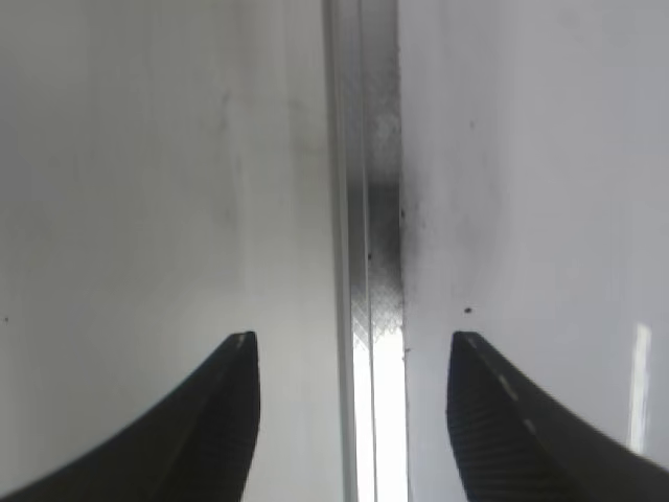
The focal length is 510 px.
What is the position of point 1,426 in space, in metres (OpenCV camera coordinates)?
(-0.099, 0.057, 0.154)

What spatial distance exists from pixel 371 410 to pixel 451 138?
0.289 ft

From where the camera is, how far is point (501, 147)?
0.504 feet

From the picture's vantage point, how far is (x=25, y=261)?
5.83 inches

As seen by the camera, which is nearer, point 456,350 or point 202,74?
point 456,350

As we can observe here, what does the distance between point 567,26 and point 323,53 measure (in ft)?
0.23

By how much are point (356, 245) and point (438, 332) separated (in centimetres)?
3.8

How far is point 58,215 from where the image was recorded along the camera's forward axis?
0.15m

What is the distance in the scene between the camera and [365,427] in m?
0.16

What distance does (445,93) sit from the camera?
150 millimetres

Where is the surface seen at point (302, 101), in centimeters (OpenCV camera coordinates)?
(-0.9, -3.8, 14.9)

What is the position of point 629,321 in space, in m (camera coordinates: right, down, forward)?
(0.094, 0.028, 0.166)

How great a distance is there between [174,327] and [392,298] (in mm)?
67

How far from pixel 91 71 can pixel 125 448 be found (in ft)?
0.35

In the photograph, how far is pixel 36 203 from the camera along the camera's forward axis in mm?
146

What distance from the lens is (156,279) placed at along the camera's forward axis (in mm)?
152

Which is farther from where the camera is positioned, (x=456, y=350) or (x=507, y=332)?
(x=507, y=332)

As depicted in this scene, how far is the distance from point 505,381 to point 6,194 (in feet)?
0.45

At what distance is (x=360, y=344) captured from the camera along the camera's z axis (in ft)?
0.53

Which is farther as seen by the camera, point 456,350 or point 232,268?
point 232,268

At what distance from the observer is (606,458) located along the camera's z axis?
0.230ft
